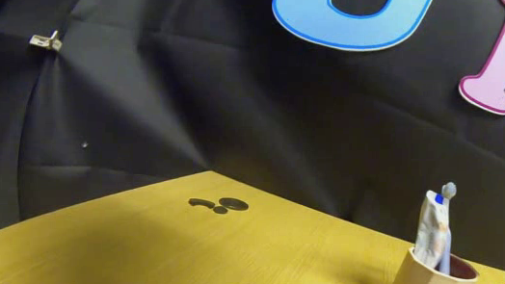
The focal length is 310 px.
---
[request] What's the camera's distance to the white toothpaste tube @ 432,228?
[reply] 23.2 centimetres
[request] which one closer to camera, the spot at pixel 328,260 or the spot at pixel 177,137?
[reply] The spot at pixel 328,260
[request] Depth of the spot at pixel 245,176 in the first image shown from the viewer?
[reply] 67.2 centimetres
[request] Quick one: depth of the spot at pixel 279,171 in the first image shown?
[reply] 63.6 centimetres
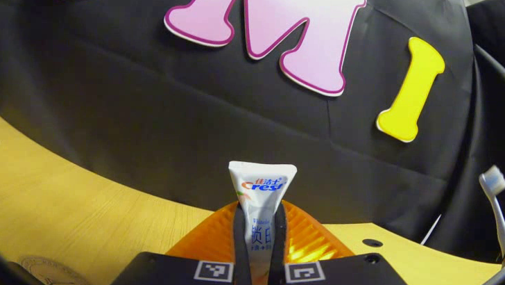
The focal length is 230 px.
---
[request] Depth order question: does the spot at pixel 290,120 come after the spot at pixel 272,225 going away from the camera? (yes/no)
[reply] Yes
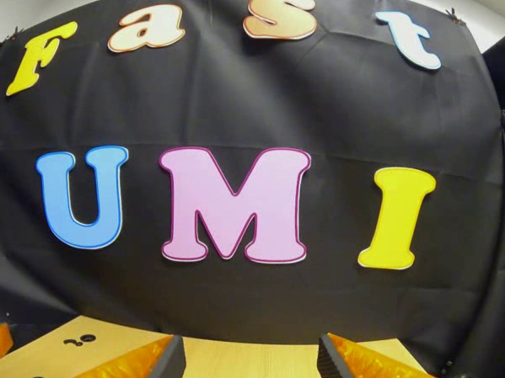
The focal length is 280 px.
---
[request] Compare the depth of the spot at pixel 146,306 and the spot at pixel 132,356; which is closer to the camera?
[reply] The spot at pixel 132,356
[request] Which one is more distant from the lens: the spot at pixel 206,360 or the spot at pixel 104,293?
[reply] The spot at pixel 104,293
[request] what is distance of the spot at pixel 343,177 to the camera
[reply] 61.9 centimetres
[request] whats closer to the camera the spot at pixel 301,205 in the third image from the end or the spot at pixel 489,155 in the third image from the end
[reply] The spot at pixel 489,155 in the third image from the end
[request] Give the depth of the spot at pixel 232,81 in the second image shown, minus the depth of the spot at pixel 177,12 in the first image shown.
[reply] -28.9 centimetres
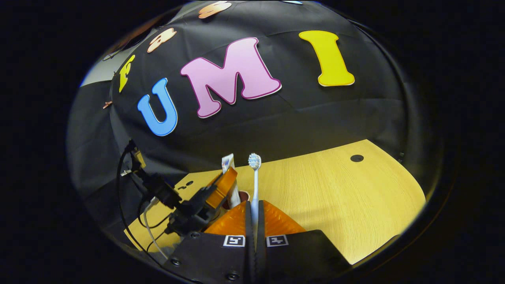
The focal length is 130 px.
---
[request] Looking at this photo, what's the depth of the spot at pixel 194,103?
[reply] 46.5 centimetres
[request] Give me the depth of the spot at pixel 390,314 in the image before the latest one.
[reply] 62.1 centimetres
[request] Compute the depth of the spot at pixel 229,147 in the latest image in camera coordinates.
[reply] 57.5 centimetres
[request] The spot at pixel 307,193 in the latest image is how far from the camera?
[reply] 30.5 centimetres
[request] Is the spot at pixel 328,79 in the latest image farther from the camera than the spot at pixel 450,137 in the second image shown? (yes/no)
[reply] No
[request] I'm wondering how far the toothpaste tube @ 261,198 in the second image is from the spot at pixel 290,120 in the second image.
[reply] 29.0 centimetres
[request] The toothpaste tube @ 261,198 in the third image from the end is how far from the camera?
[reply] 12.8 centimetres
